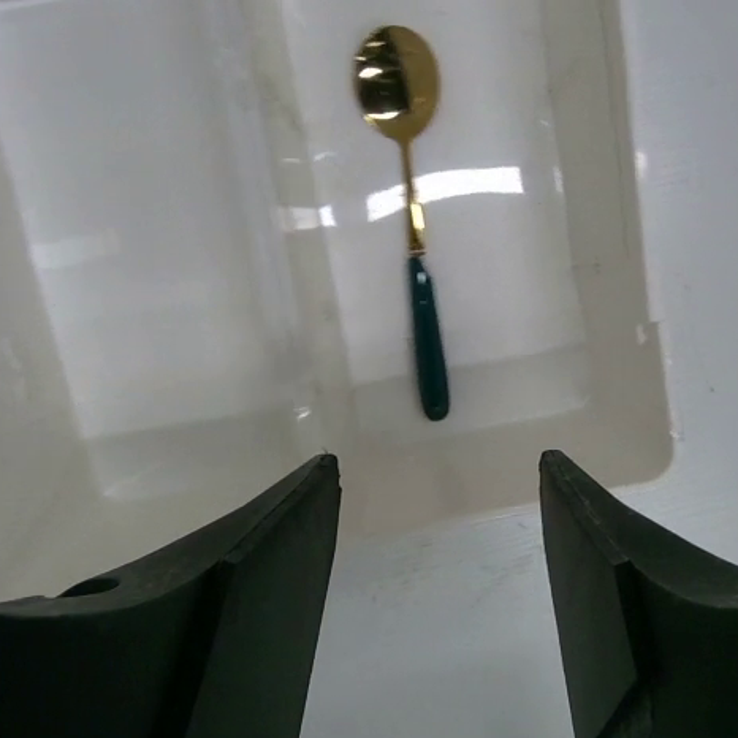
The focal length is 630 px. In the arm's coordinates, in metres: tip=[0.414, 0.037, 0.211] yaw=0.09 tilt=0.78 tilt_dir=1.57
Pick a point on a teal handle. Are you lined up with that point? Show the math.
Teal handle: at (431, 365)
Spot straight below the gripper: (423, 391)
Offset right in the image ≈ 0.004 m
Offset up in the image ≈ 0.013 m
Image right, in the arm's axes = (cos(yaw), sin(yaw)) = (cos(0.09), sin(0.09)) = (0.996, 0.090)
Image up, in the arm's axes = (-sin(yaw), cos(yaw)) = (-0.090, 0.996)
Move = offset right × image right + offset up × image up = 0.004 × (0.996, 0.090) + 0.013 × (-0.090, 0.996) = (0.003, 0.013) m
Goal = tip + move = (0.414, 0.037) + (0.003, 0.013) = (0.417, 0.050) m
Length of the move = √(0.003² + 0.013²) = 0.013 m
Lined up (within 0.02 m)? 0.013 < 0.02, so yes
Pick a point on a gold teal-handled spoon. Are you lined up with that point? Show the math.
Gold teal-handled spoon: at (396, 64)
Spot straight below the gripper: (423, 391)
Offset right in the image ≈ -0.009 m
Offset up in the image ≈ 0.153 m
Image right, in the arm's axes = (cos(yaw), sin(yaw)) = (cos(0.09), sin(0.09)) = (0.996, 0.090)
Image up, in the arm's axes = (-sin(yaw), cos(yaw)) = (-0.090, 0.996)
Move = offset right × image right + offset up × image up = -0.009 × (0.996, 0.090) + 0.153 × (-0.090, 0.996) = (-0.023, 0.152) m
Goal = tip + move = (0.414, 0.037) + (-0.023, 0.152) = (0.391, 0.189) m
Length of the move = √((-0.023)² + 0.152²) = 0.154 m
Lined up (within 0.02 m)? 0.154 ≥ 0.02, so no
